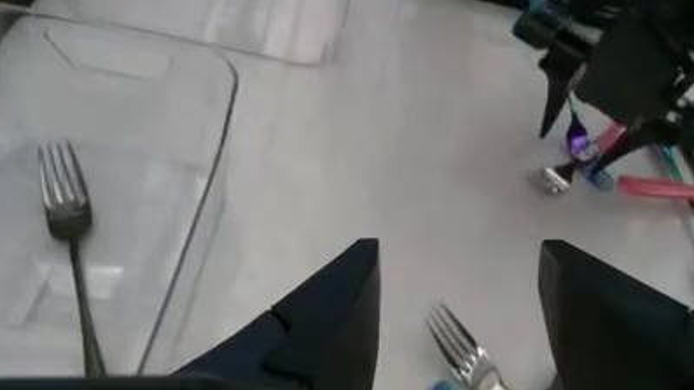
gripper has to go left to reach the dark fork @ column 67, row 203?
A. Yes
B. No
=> A
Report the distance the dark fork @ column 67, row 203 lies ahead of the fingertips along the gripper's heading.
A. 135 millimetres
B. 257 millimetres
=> B
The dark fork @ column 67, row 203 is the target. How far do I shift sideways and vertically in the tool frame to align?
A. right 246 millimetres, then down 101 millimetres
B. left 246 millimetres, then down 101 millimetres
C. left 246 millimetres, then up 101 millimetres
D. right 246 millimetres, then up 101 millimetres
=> B
